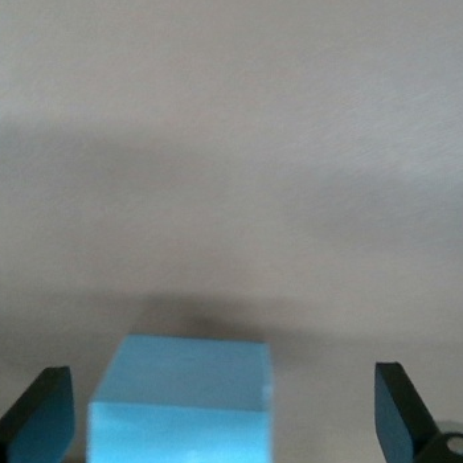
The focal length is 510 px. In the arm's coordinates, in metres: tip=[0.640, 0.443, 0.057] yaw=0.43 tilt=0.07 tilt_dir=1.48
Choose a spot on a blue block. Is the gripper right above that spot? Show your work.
Blue block: at (180, 420)
Going straight down, the gripper lands at: (227, 318)
Gap right in the image ~ -0.014 m
Gap up in the image ~ -0.010 m
Image right, in the arm's axes = (cos(yaw), sin(yaw)) = (cos(0.43), sin(0.43)) = (0.909, 0.417)
Image up, in the arm's axes = (-sin(yaw), cos(yaw)) = (-0.417, 0.909)
Move = gap right * image right + gap up * image up = -0.014 * (0.909, 0.417) + (-0.010) * (-0.417, 0.909) = (-0.009, -0.015) m
Target = tip + move = (0.640, 0.443) + (-0.009, -0.015) = (0.631, 0.428) m
Length of the move = sqrt((-0.009)**2 + (-0.015)**2) = 0.017 m
Lined up (within 0.02 m)? 0.017 < 0.02, so yes
